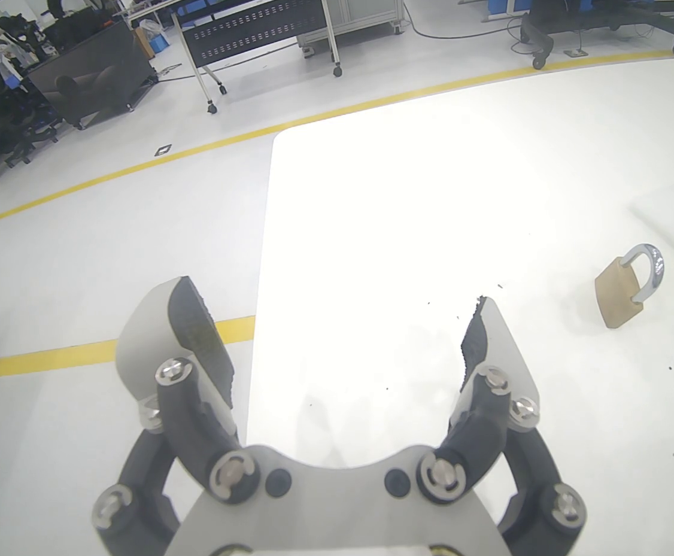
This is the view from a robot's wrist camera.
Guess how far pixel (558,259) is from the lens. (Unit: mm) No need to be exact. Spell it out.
two hundred forty-seven millimetres

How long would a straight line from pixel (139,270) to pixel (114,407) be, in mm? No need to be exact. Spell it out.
seven hundred seventy-seven millimetres

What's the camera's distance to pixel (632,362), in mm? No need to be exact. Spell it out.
one hundred ninety millimetres

